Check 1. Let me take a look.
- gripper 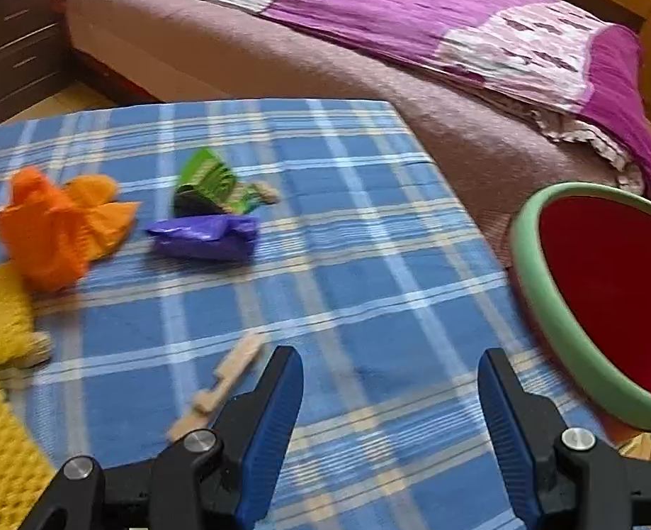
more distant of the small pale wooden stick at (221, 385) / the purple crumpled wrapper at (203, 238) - the purple crumpled wrapper
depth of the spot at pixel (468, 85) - 70.7 cm
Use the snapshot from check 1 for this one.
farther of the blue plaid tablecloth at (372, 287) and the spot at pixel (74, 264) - the blue plaid tablecloth at (372, 287)
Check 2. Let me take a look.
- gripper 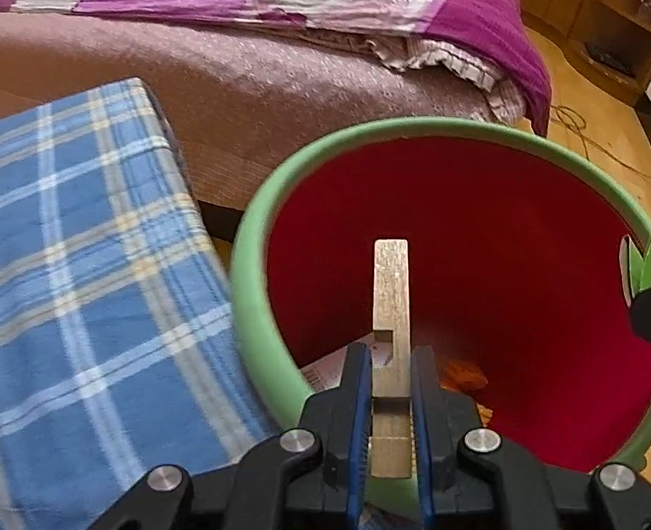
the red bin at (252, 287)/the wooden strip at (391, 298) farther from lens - the red bin
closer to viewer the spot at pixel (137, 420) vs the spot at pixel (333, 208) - the spot at pixel (137, 420)
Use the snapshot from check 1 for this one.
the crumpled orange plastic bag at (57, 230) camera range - 21.0 cm
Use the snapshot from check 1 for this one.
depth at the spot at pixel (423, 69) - 74.0 cm
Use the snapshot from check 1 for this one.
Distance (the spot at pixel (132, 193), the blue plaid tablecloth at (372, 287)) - 19.7 cm
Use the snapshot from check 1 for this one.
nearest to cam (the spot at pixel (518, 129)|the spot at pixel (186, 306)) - the spot at pixel (186, 306)
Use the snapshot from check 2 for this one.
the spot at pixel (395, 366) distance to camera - 11.8 cm
